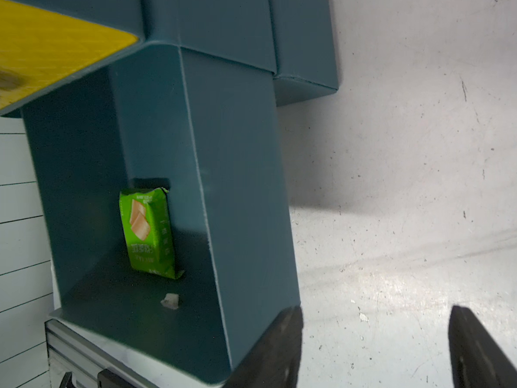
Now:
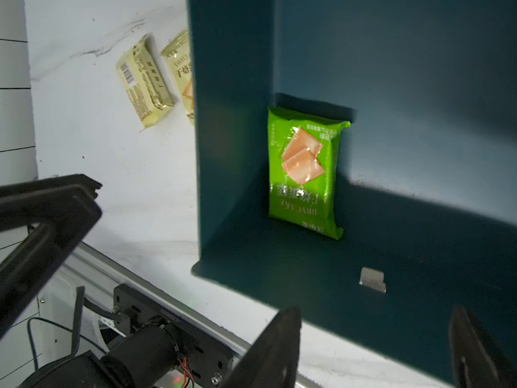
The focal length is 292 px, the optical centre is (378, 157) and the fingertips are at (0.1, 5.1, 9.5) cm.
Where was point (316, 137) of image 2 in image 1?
[142, 203]
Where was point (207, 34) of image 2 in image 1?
[44, 155]
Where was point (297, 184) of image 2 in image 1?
[141, 240]
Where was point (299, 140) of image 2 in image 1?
[136, 208]
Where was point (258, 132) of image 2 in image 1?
[113, 210]
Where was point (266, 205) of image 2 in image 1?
[128, 261]
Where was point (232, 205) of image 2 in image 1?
[92, 265]
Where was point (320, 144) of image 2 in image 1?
[144, 208]
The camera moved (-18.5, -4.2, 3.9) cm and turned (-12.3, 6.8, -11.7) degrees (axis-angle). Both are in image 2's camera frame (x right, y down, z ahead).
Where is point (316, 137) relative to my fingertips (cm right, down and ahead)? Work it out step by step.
In image 1: (142, 203)
Lens distortion: small
With the camera's turn undone = (142, 203) rotated by (12.3, -6.8, 11.7) degrees = (78, 83)
Shift in x = 78 − 316 = -238 px
Pixels from centre = 78 − 378 = -300 px
Depth = (focal length × move right − pixels from centre × move ahead) ÷ shift = (292 × (-18.5) − (-300) × 3.9) ÷ (-238) = (-5402 − (-1170)) ÷ (-238) = -4232 ÷ (-238) = 17.8 cm
Right of the camera = (x − centre x) × depth ÷ focal length = (316 − 378) × 17.8 ÷ 292 = -3.8 cm
Down from the camera = (y − centre y) × depth ÷ focal length = (137 − 157) × 17.8 ÷ 292 = -1.2 cm
Offset = (right, down, depth) − fingertips = (-3.8, -1.2, 17.8) − (0.1, 5.1, 9.5) = (-3.9, -6.3, 8.3) cm
If I closed now, would that point be between the fingertips? no
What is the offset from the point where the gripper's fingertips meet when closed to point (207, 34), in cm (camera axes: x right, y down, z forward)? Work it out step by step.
In image 1: (44, 155)
Lens distortion: small
With the camera's turn undone = (44, 155) rotated by (12.3, -6.8, 11.7) degrees = (-56, -3)
Shift in x = -56 − 207 = -263 px
Pixels from centre = -56 − 378 = -434 px
Depth = (focal length × move right − pixels from centre × move ahead) ÷ shift = (292 × (-18.5) − (-434) × 3.9) ÷ (-263) = (-5402 − (-1692.6)) ÷ (-263) = -3709.4 ÷ (-263) = 14.1 cm
Right of the camera ≈ -8.2 cm
Down from the camera ≈ -5.6 cm
Offset = (right, down, depth) − fingertips = (-8.2, -5.6, 14.1) − (0.1, 5.1, 9.5) = (-8.3, -10.7, 4.6) cm
If I closed now, would that point be between the fingertips? no
